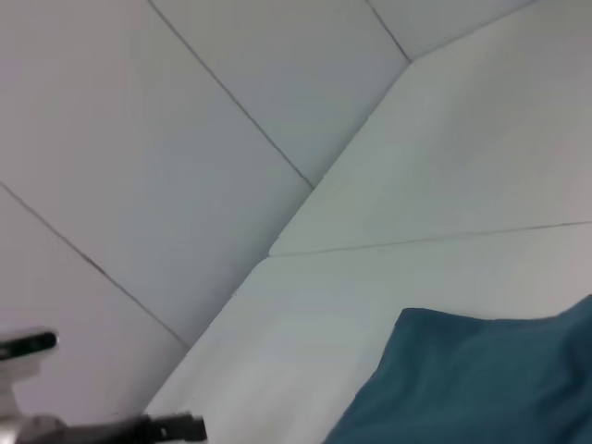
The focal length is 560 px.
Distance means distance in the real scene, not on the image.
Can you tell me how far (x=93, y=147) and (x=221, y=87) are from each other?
266 millimetres

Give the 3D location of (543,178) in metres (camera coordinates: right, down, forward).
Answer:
(0.258, -0.049, 0.603)

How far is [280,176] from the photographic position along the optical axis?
112.9cm

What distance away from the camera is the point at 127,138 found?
38.65 inches

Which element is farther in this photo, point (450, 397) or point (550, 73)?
point (550, 73)

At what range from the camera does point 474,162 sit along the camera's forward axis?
0.74 meters

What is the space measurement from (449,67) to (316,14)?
0.982ft

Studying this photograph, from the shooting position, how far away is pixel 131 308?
3.215ft

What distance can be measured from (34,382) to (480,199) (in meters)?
0.74

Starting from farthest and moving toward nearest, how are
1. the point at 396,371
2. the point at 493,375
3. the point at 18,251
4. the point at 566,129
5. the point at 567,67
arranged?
the point at 18,251 → the point at 567,67 → the point at 566,129 → the point at 396,371 → the point at 493,375

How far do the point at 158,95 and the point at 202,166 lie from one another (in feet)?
0.48

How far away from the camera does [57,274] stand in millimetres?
926

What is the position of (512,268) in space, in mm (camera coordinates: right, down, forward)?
(199, 41, 531)

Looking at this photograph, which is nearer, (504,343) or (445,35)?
(504,343)

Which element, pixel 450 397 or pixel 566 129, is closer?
pixel 450 397

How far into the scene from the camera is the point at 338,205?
37.65 inches

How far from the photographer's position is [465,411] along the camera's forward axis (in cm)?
44.1

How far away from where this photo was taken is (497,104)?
2.697 feet

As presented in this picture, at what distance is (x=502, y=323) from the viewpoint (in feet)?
1.59

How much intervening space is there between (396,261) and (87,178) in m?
0.56

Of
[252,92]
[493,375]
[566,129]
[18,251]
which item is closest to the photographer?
[493,375]

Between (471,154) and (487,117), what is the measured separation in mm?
83

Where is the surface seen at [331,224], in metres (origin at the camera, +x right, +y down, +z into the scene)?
(0.049, -0.001, 0.917)
